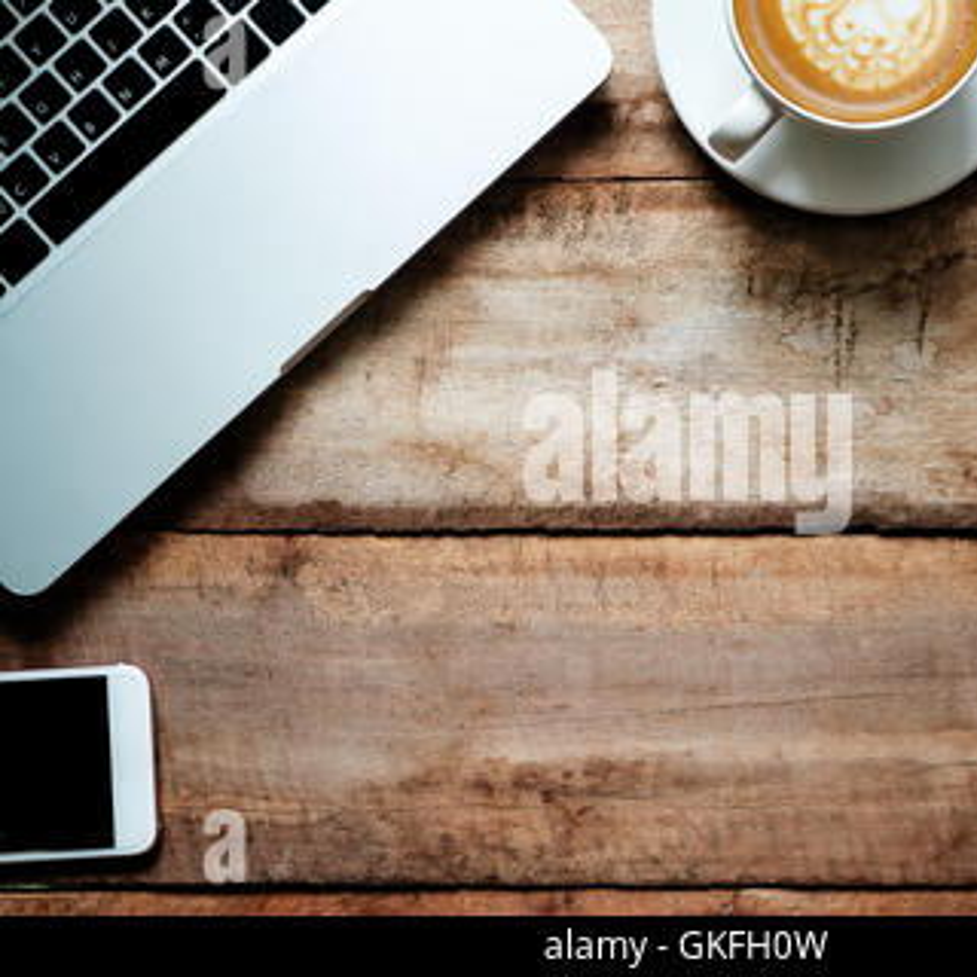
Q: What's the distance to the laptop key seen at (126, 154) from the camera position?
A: 74.6 centimeters
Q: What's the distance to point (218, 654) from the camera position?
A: 82.2 centimeters
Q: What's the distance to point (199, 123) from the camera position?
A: 75.0 centimeters
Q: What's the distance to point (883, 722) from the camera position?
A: 81.6 centimeters
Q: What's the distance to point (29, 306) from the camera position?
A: 75.5 centimeters
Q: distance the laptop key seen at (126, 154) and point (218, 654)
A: 22.1 centimeters
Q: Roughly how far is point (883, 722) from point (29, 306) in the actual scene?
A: 39.7 centimeters
